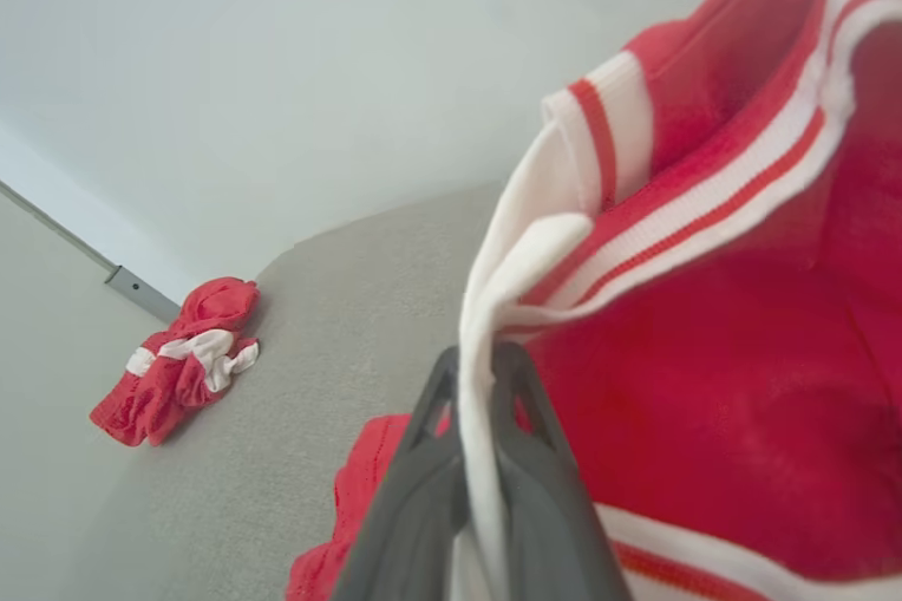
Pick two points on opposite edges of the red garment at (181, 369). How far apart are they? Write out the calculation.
True size ≈ 18.7 cm
Edge pixels: (116, 438), (258, 290)
Apparent size = sqrt((258 - 116)^2 + (438 - 290)^2) = 205 px
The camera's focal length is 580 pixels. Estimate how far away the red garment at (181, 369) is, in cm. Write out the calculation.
Depth = focal length * true size / apparent size = 580 * 18.7 / 205 = 52.9 cm
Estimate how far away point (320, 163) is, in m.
0.758
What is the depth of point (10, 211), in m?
0.951
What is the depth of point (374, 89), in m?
0.633
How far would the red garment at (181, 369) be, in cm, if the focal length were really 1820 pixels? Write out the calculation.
Depth = focal length * true size / apparent size = 1820 * 18.7 / 205 = 166.0 cm
